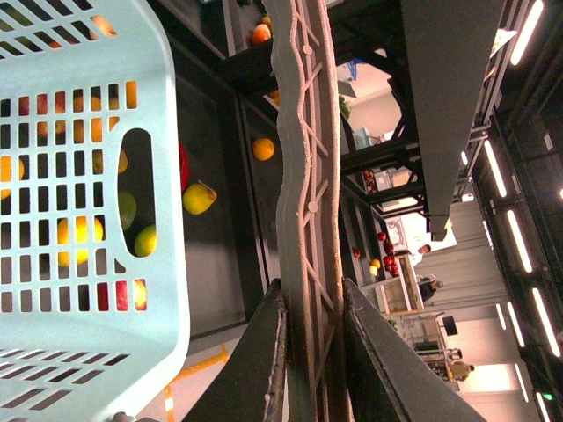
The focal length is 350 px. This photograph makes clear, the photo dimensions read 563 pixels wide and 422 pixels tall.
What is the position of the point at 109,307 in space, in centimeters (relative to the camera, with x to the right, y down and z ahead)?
(-13.4, 7.2, 27.2)

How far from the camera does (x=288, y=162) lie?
9.5 cm

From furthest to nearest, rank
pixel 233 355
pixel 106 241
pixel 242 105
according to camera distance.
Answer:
pixel 242 105, pixel 106 241, pixel 233 355

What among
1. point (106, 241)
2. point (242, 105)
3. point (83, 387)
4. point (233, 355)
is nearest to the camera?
point (233, 355)

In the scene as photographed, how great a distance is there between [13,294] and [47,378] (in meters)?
0.102

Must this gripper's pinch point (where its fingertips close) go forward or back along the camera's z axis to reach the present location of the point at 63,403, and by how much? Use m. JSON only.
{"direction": "forward", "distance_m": 0.091}

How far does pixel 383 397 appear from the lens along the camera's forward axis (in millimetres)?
68

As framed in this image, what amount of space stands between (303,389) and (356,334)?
18mm

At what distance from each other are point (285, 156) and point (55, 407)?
0.198 meters

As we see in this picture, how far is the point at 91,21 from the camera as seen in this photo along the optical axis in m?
0.249

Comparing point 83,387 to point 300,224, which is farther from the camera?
point 83,387

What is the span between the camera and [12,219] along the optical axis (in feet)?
0.923

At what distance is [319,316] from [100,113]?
0.957 feet

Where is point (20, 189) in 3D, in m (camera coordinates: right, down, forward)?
(-0.216, -0.021, 0.287)

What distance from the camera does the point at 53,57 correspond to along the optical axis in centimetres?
28.4

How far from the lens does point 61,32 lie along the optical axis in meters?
0.265

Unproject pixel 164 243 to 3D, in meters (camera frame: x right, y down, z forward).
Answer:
(-0.094, 0.023, 0.281)

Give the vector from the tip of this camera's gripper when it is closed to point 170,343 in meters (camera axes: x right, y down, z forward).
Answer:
(-0.093, 0.076, 0.162)

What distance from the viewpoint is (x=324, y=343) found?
0.276 ft

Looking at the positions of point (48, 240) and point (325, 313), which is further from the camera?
point (48, 240)

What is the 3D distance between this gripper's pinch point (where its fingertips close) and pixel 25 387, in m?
0.212

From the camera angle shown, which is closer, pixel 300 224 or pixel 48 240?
pixel 300 224

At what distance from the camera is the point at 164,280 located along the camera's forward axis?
0.274 meters

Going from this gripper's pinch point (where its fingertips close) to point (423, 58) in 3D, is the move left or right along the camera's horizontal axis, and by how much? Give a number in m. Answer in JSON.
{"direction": "right", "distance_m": 0.178}

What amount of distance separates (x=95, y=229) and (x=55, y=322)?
0.255ft

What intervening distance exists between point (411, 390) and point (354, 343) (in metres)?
0.022

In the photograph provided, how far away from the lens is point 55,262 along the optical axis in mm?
287
